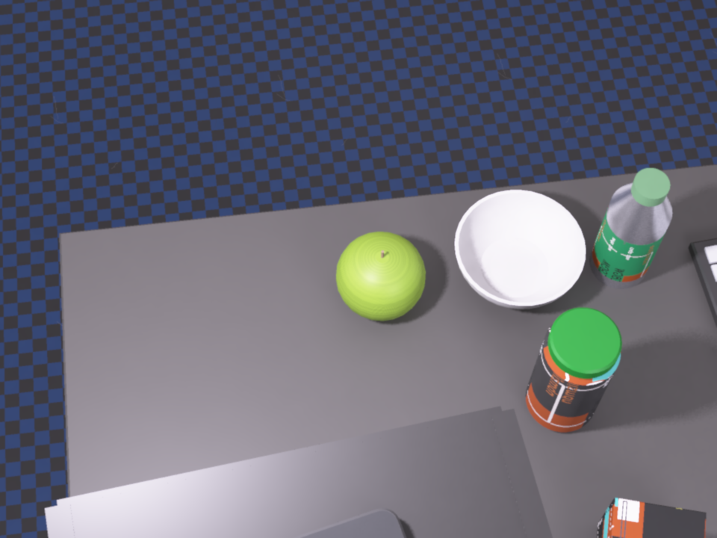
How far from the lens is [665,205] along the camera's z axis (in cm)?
112.3

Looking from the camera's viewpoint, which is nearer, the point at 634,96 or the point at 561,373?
the point at 561,373

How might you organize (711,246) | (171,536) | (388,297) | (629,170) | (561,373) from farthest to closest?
1. (629,170)
2. (711,246)
3. (388,297)
4. (561,373)
5. (171,536)

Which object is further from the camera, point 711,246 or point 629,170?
point 629,170

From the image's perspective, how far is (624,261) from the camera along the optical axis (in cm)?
117.4

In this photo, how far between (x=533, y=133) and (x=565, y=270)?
43.69 inches

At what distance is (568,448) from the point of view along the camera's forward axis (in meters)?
1.15

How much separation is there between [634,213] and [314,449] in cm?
45.2

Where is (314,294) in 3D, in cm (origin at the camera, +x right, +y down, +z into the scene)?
(-4.0, 2.4, 121.2)

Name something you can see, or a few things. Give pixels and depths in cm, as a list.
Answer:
- bottle [632,230]: 112.9 cm

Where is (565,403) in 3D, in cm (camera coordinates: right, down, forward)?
(17.0, 11.1, 109.2)

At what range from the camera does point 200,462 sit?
1.14 meters

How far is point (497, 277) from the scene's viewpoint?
1220 mm

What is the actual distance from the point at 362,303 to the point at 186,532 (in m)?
0.43

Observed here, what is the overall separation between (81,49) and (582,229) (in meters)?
1.35

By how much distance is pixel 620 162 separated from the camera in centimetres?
226.3

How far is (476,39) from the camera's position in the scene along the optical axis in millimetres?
2375

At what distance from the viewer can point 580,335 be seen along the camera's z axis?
1.05 metres
